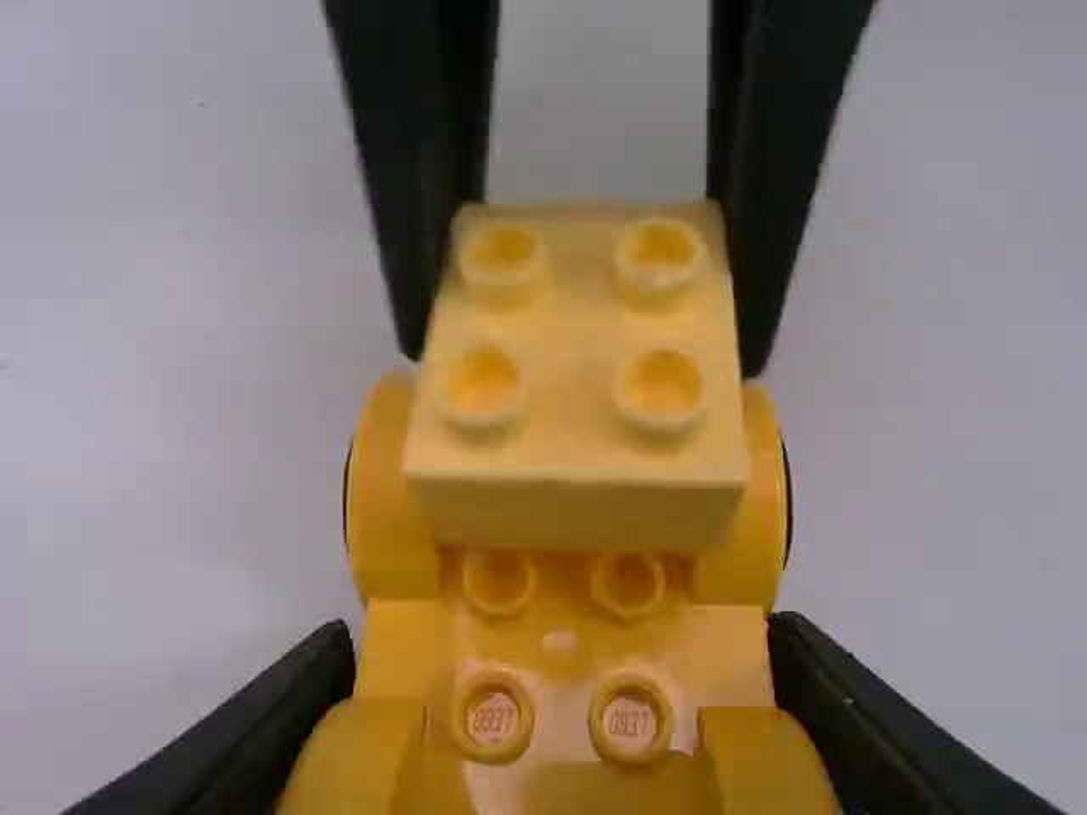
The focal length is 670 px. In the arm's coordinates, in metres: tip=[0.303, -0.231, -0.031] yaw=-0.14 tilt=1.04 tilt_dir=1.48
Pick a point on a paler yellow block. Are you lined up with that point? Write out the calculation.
Paler yellow block: at (576, 364)
Spot straight below the gripper: (561, 654)
Offset right in the picture ~ 0.005 m
Offset up in the picture ~ 0.019 m
Picture right, in the arm's axes = (cos(yaw), sin(yaw)) = (cos(-0.14), sin(-0.14)) = (0.990, -0.140)
Picture up, in the arm's axes = (-sin(yaw), cos(yaw)) = (0.140, 0.990)
Move = offset right * picture right + offset up * picture up = 0.005 * (0.990, -0.140) + 0.019 * (0.140, 0.990) = (0.008, 0.018) m
New position = tip + move = (0.303, -0.231) + (0.008, 0.018) = (0.311, -0.213) m
Length of the move = sqrt(0.008**2 + 0.018**2) = 0.01970 m
Lined up (within 0.02 m)? 0.01970 < 0.02, so yes
